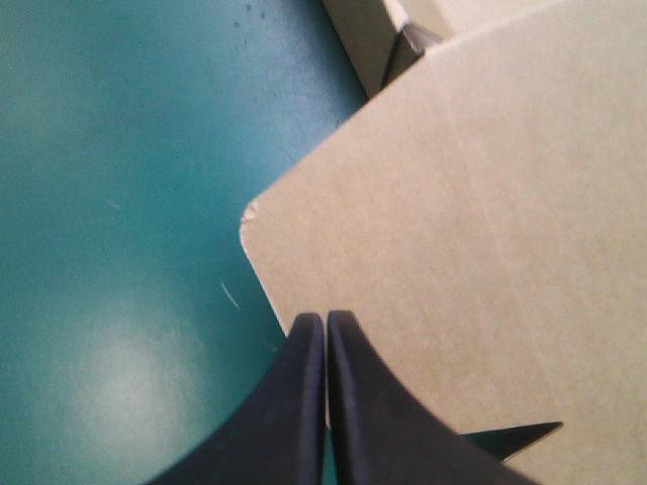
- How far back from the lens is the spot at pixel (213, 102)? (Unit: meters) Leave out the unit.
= 0.288
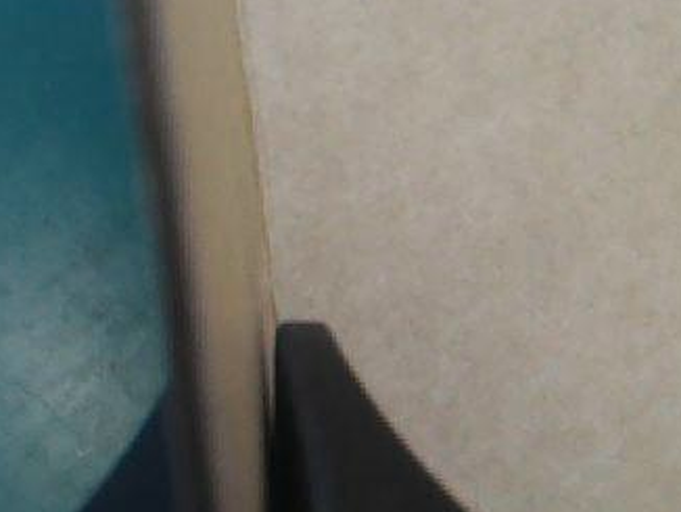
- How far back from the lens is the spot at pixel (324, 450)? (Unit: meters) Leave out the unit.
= 0.090
